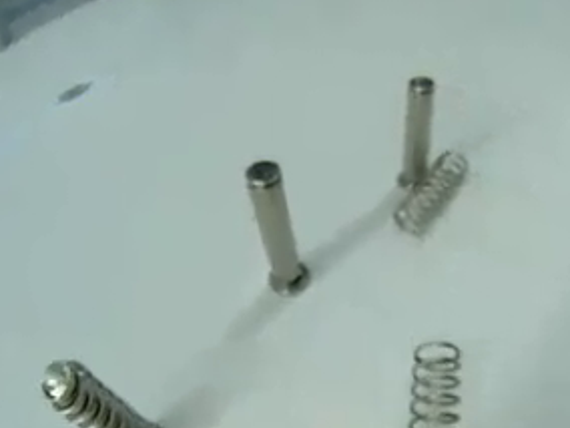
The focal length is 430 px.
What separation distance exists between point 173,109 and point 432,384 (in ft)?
0.851

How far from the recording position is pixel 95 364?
0.539 ft

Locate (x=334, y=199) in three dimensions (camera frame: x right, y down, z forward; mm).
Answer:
(24, -7, 208)

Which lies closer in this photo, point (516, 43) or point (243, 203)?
point (243, 203)

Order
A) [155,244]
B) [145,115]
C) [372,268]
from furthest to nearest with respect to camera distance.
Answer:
1. [145,115]
2. [155,244]
3. [372,268]

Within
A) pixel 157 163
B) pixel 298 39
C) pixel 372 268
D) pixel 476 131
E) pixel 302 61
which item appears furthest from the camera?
pixel 298 39

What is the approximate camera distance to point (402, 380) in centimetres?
13.6

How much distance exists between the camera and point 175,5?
1.837ft

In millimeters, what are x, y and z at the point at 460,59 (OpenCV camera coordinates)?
(134, -130, 311)

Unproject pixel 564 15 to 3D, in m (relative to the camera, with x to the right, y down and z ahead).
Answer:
(0.323, -0.266, 0.408)

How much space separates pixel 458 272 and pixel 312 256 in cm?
6.3

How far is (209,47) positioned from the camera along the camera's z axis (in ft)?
1.283

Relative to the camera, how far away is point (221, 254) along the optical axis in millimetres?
195

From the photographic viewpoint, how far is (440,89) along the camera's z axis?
0.902ft

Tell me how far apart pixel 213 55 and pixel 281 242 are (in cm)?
27.6

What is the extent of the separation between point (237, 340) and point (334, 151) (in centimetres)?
12.1

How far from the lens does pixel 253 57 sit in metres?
0.354

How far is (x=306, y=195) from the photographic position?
21.3cm

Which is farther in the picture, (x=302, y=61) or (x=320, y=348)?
(x=302, y=61)

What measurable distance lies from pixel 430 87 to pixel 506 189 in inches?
2.81

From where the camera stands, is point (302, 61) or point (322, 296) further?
point (302, 61)

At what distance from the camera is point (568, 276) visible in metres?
0.151

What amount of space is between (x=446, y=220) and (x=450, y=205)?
0.010m
